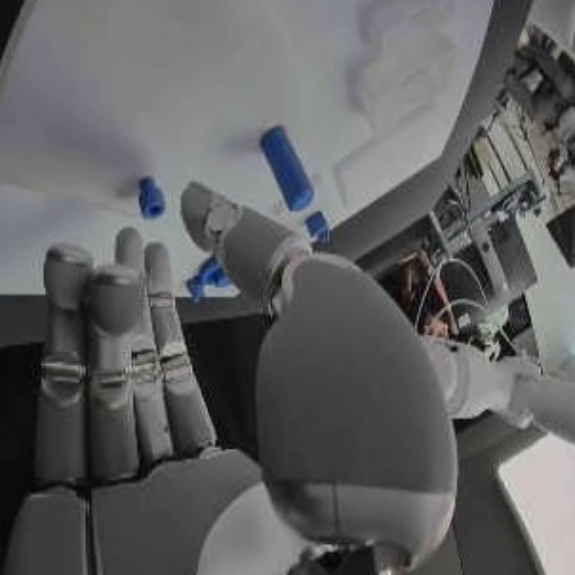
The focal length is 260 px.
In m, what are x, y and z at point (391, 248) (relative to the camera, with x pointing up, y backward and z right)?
(0.170, -1.363, 0.569)

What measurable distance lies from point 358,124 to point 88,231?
20.9cm

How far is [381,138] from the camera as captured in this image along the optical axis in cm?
21.9

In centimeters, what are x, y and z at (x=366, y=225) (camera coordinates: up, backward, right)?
(9.5, -49.0, 15.5)

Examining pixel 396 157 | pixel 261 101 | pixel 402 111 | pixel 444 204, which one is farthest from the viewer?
pixel 444 204

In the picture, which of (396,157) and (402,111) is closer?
(402,111)

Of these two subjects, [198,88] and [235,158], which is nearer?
[198,88]

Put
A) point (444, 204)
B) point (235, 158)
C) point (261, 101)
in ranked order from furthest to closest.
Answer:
point (444, 204)
point (235, 158)
point (261, 101)

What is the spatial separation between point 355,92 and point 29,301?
0.300 metres

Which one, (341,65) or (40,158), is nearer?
(40,158)

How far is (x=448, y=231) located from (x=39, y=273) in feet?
4.847

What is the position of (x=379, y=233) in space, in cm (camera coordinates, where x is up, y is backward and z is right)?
(10.6, -62.1, 23.0)

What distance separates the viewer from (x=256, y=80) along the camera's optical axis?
0.116 metres

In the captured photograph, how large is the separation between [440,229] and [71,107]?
1403 millimetres

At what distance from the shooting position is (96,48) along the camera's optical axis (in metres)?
0.058

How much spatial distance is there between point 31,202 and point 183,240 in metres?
0.126

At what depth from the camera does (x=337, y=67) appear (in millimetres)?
134

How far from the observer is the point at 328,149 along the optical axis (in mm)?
203

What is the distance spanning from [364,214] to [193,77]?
36.9cm

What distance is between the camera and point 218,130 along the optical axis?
0.421 feet

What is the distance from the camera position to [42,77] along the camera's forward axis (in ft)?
0.164

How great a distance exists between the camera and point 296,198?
0.433 feet

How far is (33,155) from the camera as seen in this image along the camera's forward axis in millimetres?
66
